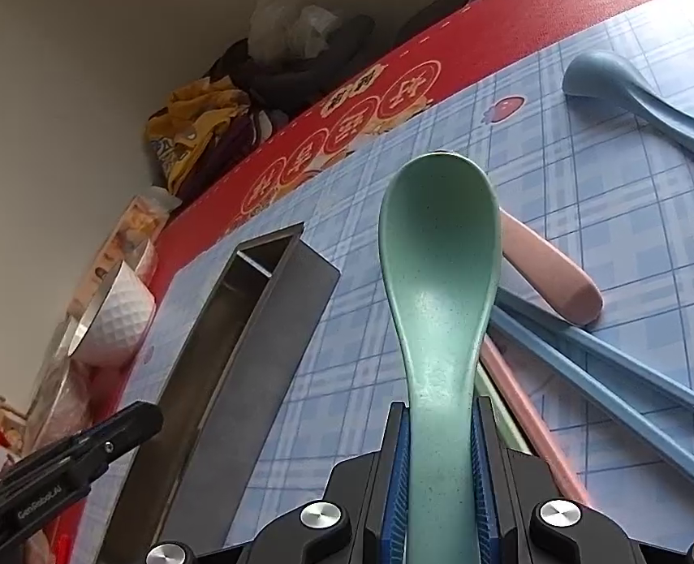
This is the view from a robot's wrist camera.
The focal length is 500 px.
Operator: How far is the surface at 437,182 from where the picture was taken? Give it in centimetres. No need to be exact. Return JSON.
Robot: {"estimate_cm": 15}
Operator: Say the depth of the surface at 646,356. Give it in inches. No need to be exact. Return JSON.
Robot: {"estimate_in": 5}
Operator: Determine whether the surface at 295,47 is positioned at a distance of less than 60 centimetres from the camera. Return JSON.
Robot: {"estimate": false}
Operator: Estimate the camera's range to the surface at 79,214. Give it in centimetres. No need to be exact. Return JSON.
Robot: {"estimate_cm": 98}
